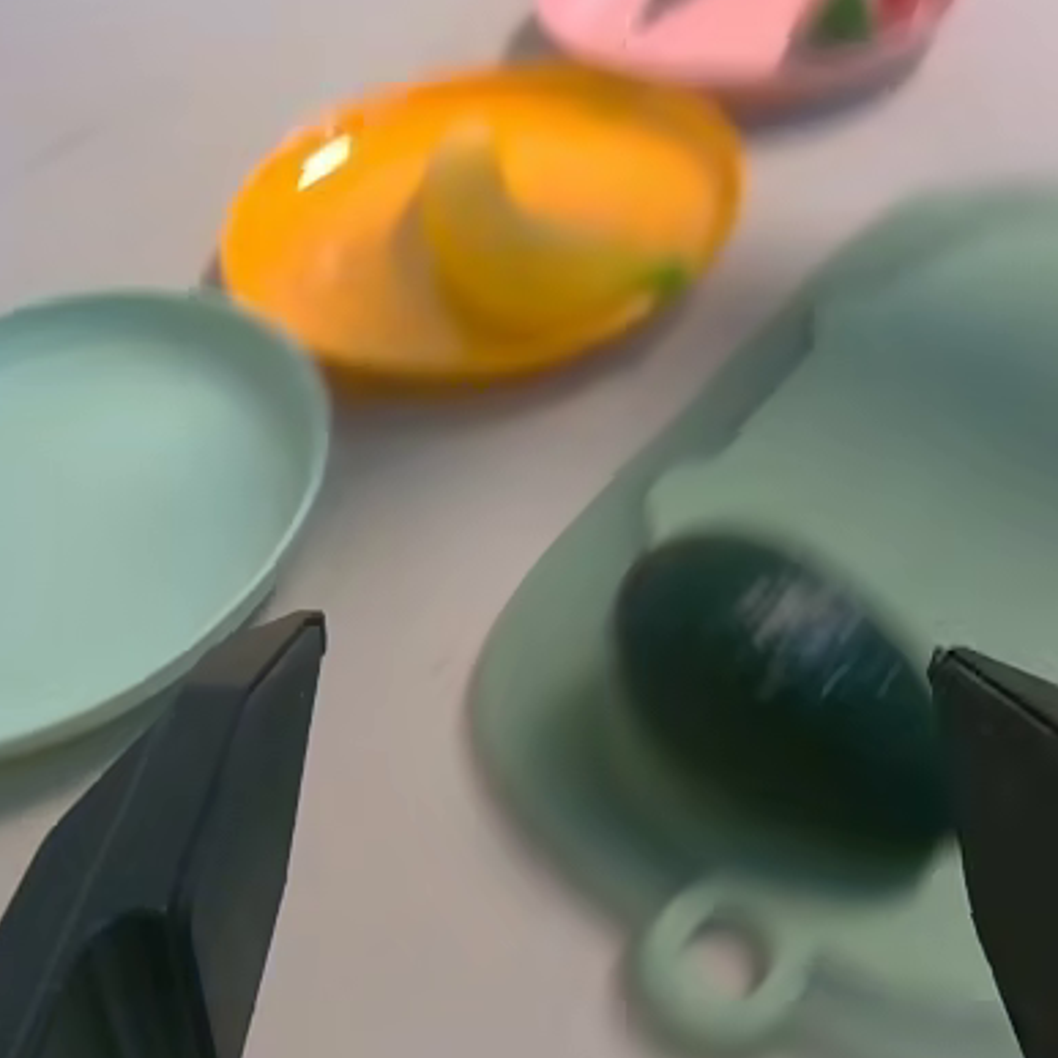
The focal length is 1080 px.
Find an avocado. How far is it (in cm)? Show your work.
Position in the image: (761, 676)
Endpoints: (734, 794), (849, 592)
Size in the image = sqrt((849 - 734)**2 + (794 - 592)**2) = 232 px
Real size ~ 5.0 cm
Distance = focal length * real size / size in the image = 1080 * 5.0 / 232 = 23.3 cm
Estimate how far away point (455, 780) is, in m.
0.286
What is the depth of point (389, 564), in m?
0.334
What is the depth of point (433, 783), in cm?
28.7
